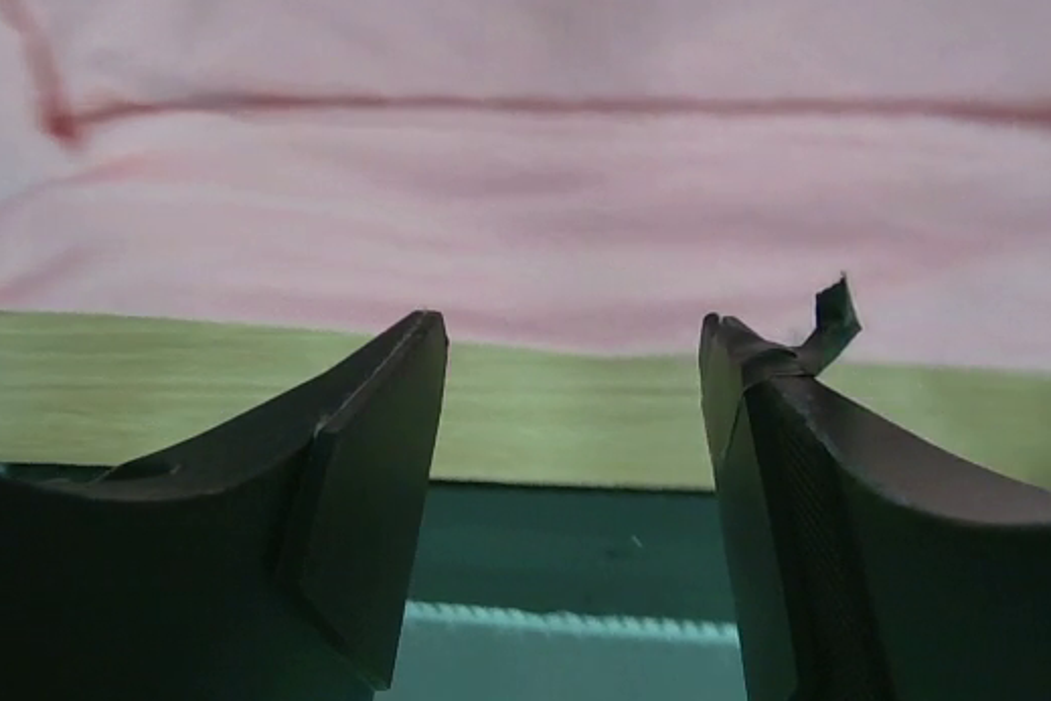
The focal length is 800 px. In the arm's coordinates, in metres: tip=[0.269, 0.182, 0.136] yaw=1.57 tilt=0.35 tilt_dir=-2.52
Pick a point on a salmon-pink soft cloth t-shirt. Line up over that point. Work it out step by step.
Salmon-pink soft cloth t-shirt: pixel (570, 51)
Where the gripper would land: (656, 84)
Gap right in the picture ≈ -0.027 m
Gap up in the picture ≈ 0.009 m
Picture right, in the arm's axes = (cos(yaw), sin(yaw)) = (cos(1.57), sin(1.57)) = (0.001, 1.000)
Picture up, in the arm's axes = (-sin(yaw), cos(yaw)) = (-1.000, 0.001)
Move = gap right × picture right + gap up × picture up = -0.027 × (0.001, 1.000) + 0.009 × (-1.000, 0.001) = (-0.009, -0.027) m
Target = tip + move = (0.269, 0.182) + (-0.009, -0.027) = (0.260, 0.155) m
Length of the move = √((-0.009)² + (-0.027)²) = 0.028 m
Lined up before moving (within 0.02 m)? 0.028 ≥ 0.02, so no
